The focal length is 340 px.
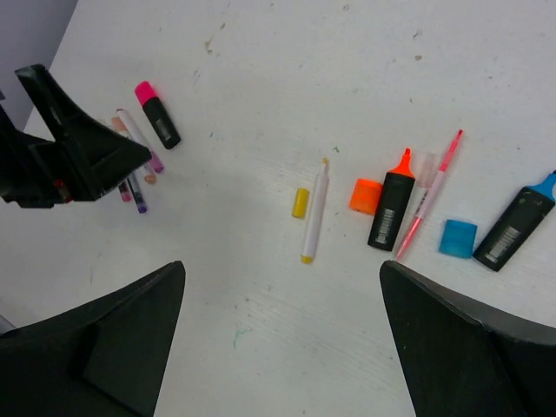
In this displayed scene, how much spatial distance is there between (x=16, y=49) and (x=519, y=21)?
2.284 ft

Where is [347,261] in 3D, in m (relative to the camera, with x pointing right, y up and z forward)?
(0.062, -0.047, 0.341)

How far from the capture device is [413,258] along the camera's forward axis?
0.32m

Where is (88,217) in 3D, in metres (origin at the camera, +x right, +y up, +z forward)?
(-0.274, -0.005, 0.473)

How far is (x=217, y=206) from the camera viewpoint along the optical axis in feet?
1.32

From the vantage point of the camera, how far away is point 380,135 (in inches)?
13.80

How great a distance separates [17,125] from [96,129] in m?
0.44

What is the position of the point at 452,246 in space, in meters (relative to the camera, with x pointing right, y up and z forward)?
(0.148, -0.029, 0.300)

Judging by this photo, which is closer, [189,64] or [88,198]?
[88,198]

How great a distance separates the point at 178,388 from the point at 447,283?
1.012 feet

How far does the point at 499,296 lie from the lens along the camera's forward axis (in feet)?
0.96

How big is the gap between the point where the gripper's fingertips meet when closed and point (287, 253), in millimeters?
216

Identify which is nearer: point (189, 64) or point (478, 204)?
point (478, 204)

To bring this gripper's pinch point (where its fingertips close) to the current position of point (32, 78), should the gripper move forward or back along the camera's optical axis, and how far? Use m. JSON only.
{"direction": "forward", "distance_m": 0.069}

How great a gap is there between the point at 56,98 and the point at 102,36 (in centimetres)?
37.7

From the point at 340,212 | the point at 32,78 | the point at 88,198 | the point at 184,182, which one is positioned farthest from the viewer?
the point at 184,182

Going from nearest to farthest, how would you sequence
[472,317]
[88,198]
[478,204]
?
[472,317] → [88,198] → [478,204]

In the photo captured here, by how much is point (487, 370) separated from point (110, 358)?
0.294 feet

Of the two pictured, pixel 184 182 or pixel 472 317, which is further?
pixel 184 182

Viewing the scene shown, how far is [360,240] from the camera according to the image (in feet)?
1.12

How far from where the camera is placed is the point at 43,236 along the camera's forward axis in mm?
497

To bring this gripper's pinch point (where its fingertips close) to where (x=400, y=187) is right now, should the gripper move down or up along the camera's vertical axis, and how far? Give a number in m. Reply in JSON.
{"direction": "up", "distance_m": 0.043}

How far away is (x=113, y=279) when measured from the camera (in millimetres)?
440

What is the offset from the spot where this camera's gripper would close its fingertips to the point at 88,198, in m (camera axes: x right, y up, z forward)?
(-0.149, 0.030, 0.110)

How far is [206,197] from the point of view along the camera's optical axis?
411 mm

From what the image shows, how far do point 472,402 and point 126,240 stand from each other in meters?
0.44

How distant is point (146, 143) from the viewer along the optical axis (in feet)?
1.49
